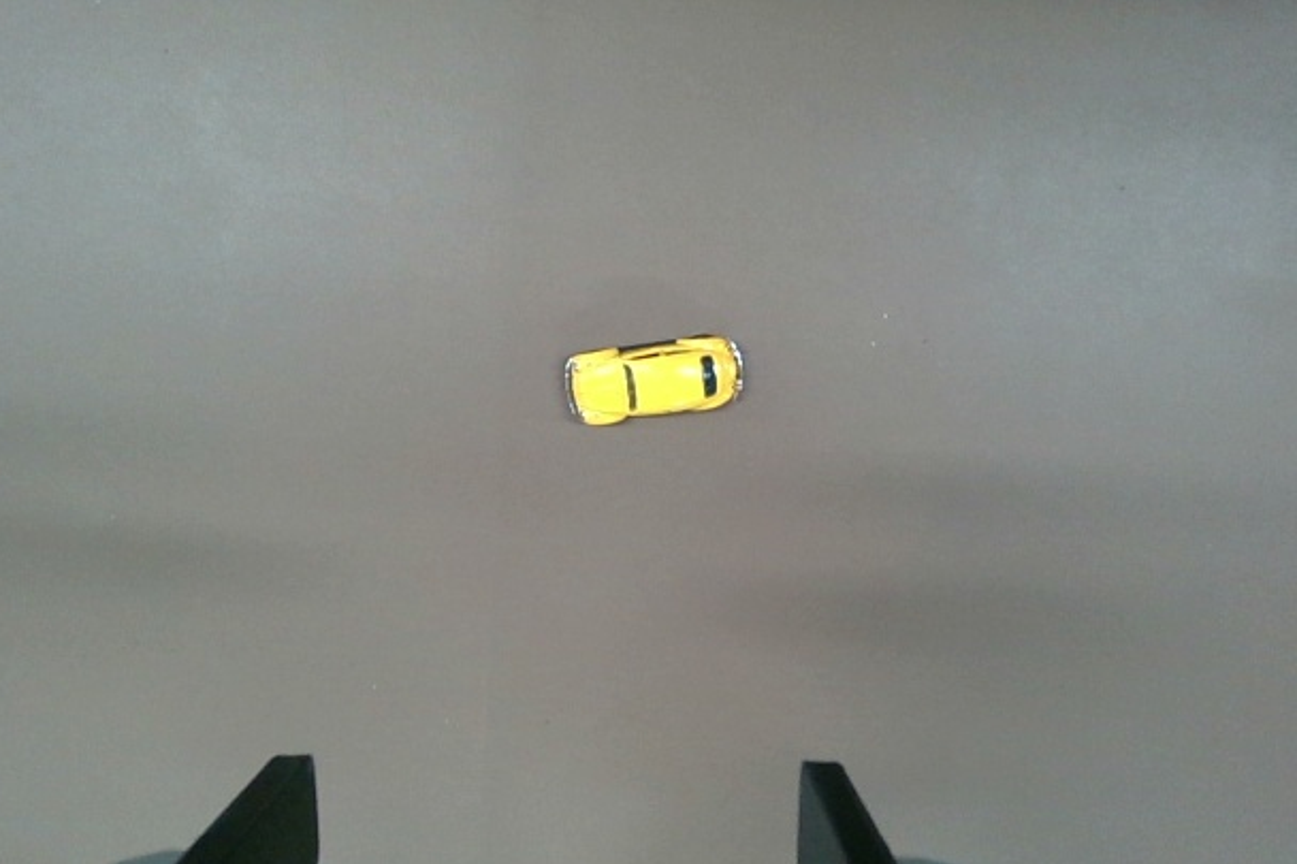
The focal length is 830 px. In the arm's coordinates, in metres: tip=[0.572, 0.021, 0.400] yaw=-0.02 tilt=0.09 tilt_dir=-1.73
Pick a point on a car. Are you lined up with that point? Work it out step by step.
Car: pixel (655, 380)
Spot straight below the gripper: (605, 444)
Offset right in the picture ≈ 0.032 m
Offset up in the picture ≈ 0.046 m
Picture right, in the arm's axes = (cos(yaw), sin(yaw)) = (cos(-0.02), sin(-0.02)) = (1.000, -0.020)
Picture up, in the arm's axes = (-sin(yaw), cos(yaw)) = (0.020, 1.000)
Move = offset right · picture right + offset up · picture up = 0.032 · (1.000, -0.020) + 0.046 · (0.020, 1.000) = (0.033, 0.045) m
Target = tip + move = (0.572, 0.021) + (0.033, 0.045) = (0.605, 0.066) m
Length of the move = √(0.033² + 0.045²) = 0.056 m
Lined up (within 0.02 m)? 0.056 ≥ 0.02, so no
